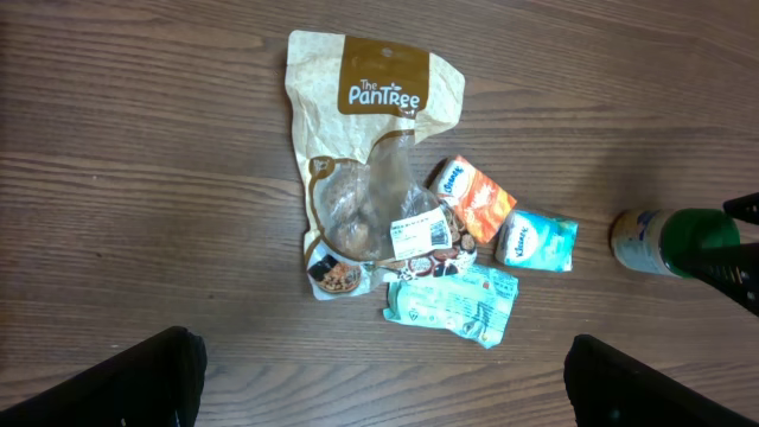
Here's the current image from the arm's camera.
Which would survive longer if the image were gradually cropped from the right: the light-green packet at (459, 303) or the bottle at (655, 235)? Answer: The light-green packet.
Viewed upside down, would the orange packet at (467, 190) look higher in the photo than the light-green packet at (459, 303)? Answer: No.
Is the gripper's right side, from the camera's view, the side facing the orange packet at (467, 190)? Answer: Yes.
If the bottle at (655, 235) and the orange packet at (467, 190) traded places, would the bottle at (655, 235) then be on the right or left of the orange packet at (467, 190) in the photo? Answer: Left.
